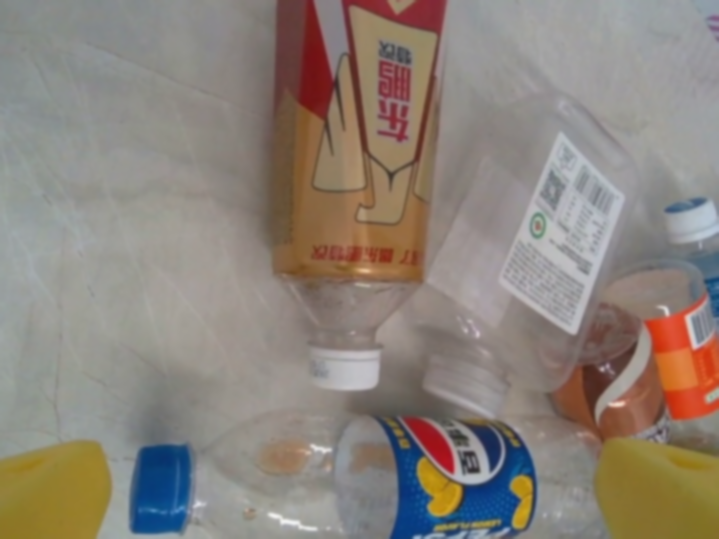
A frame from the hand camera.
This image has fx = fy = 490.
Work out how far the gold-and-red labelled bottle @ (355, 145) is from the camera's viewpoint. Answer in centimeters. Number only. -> 17.8
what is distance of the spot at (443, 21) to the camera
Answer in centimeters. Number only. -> 19.7
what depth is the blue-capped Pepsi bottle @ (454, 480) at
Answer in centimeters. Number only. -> 20.3
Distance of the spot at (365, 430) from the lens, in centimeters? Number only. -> 20.0
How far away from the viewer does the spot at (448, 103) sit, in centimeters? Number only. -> 27.7
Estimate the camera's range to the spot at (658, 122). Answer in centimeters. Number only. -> 36.8
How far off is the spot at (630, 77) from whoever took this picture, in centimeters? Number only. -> 35.2
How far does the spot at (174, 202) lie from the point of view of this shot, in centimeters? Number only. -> 20.9
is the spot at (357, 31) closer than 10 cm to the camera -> No
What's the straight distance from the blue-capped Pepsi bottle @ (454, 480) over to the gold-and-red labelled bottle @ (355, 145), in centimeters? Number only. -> 14.2
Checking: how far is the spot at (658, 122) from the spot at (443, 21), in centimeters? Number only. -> 25.5
